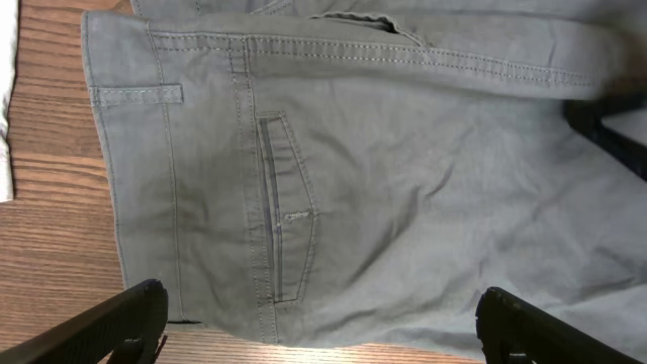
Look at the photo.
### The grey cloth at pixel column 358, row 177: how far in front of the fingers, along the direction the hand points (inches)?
Approx. 6.1 inches.

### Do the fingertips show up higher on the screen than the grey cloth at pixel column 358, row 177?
No.

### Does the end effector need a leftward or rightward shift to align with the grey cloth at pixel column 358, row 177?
Right.

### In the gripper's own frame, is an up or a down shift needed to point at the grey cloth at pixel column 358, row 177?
Down.

